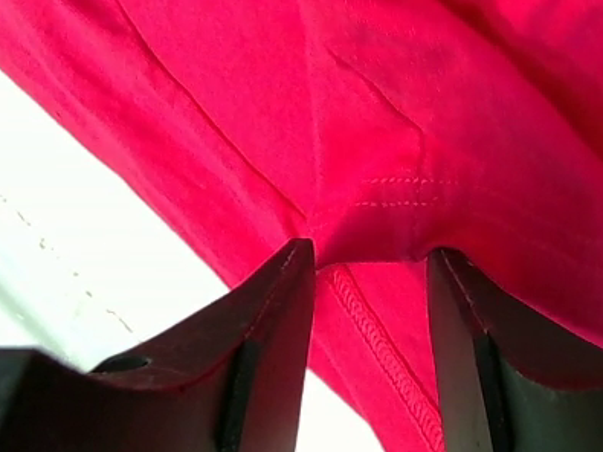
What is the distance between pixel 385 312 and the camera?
0.187m

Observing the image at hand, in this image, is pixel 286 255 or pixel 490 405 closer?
pixel 490 405

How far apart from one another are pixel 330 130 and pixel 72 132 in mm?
136

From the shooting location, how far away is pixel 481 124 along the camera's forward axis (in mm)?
119

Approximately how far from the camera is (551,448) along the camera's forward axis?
0.052 metres

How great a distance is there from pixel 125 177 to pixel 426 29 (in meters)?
0.159

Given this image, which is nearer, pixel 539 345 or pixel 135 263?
pixel 539 345

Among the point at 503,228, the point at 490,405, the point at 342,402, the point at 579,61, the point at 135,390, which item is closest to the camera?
the point at 135,390

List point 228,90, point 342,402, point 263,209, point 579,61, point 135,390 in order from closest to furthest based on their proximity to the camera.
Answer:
point 135,390 < point 579,61 < point 228,90 < point 263,209 < point 342,402

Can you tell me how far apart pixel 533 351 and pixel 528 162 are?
0.055 metres

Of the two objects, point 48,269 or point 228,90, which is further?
point 48,269

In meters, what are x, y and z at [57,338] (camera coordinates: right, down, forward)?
(-0.200, 0.091, 0.530)

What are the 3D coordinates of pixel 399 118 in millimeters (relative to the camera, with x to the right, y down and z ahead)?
(22, -24, 134)

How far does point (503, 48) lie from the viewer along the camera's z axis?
11.3cm

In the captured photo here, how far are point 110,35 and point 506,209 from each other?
0.436 ft

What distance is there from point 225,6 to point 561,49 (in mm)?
90

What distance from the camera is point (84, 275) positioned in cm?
38.7

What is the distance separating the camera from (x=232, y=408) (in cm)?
7.5

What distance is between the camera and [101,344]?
45.8 centimetres

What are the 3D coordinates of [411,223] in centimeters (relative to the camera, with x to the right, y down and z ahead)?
(2.6, -0.1, 14.1)

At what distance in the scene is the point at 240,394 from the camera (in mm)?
78

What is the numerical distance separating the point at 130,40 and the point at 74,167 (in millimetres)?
122

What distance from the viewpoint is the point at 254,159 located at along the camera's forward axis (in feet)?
0.622
